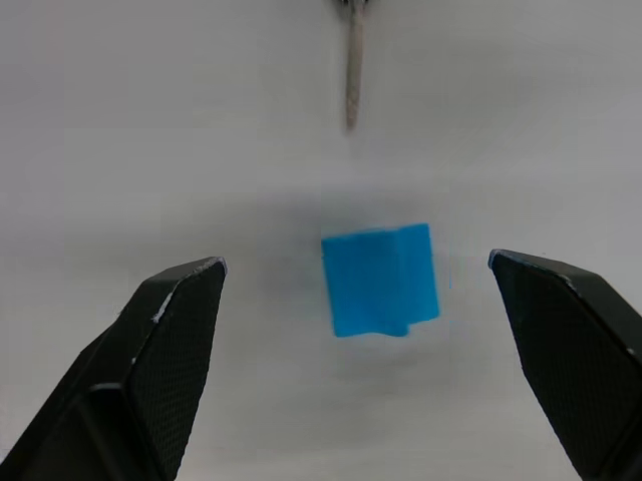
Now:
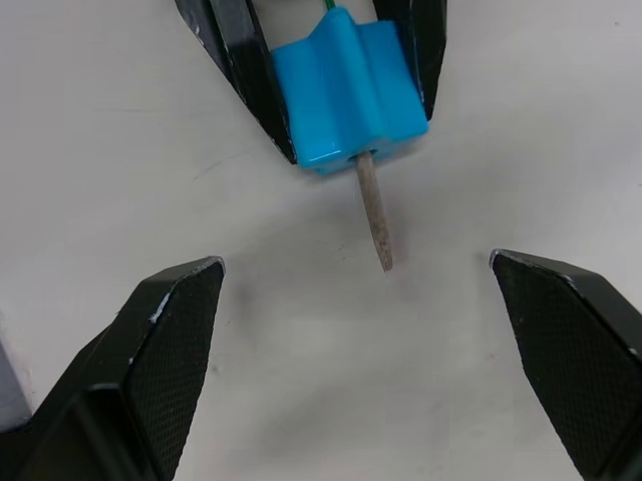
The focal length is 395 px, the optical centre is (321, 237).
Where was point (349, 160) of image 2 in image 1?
moved
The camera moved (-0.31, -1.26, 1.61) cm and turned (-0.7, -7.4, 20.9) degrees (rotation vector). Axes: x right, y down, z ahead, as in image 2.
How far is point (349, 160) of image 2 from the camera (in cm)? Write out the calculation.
Same point in image 1: it moved, so can't triangulate
Depth by eye ≈ 10.7 cm
